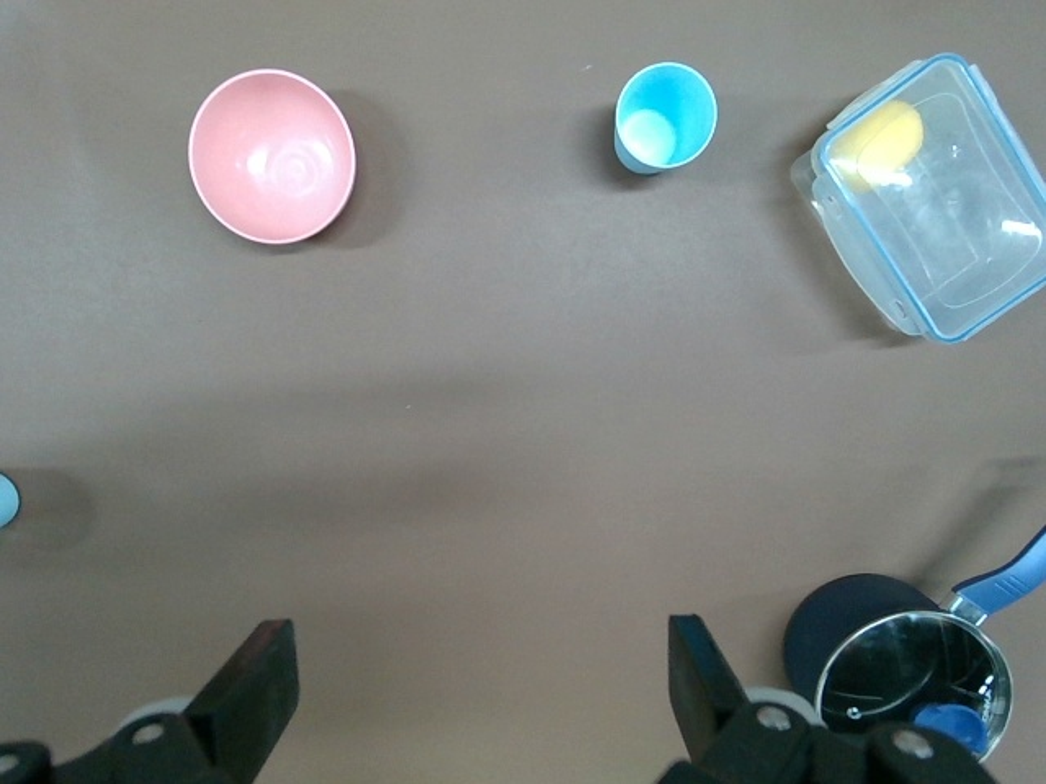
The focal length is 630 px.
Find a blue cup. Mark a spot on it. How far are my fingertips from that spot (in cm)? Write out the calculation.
Where the fingertips would meet: at (485, 624), depth ≈ 16.4 cm
Blue cup: at (666, 115), depth ≈ 54.2 cm
Ahead = object depth - fingertip depth = 54.2 - 16.4 = 37.8 cm
Right of the fingertips ≈ 13.0 cm
Down from the fingertips ≈ -30.1 cm
Distance = √(ahead² + right² + down²) = √(37.8² + 13.0² + (-30.1)²) = 50.0 cm
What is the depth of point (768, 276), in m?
0.57
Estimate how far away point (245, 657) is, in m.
0.13
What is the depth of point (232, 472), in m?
0.60
